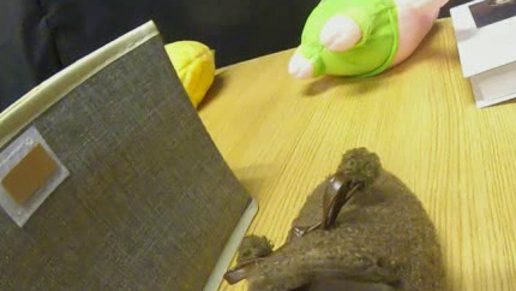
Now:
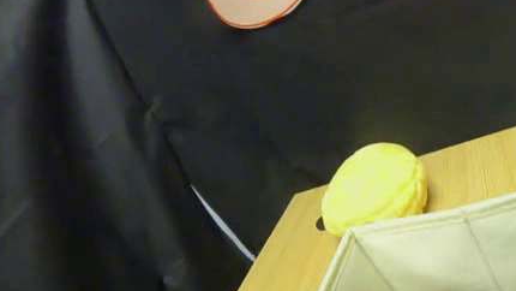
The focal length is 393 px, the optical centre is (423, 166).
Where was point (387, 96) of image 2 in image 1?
[229, 9]
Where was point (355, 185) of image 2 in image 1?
hidden
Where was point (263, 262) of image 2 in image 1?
hidden
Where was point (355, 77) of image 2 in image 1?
out of view
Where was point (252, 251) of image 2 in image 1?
hidden
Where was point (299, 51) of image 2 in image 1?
out of view
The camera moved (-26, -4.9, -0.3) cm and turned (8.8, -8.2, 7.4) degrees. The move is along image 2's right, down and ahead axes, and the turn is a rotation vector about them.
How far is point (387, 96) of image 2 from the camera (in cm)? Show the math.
Same point in image 1: (229, 9)
Lens distortion: too large to triangulate
Depth ≈ 78.7 cm
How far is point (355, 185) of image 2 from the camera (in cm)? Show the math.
Same point in image 1: hidden, so can't triangulate
Depth ≈ 54.0 cm
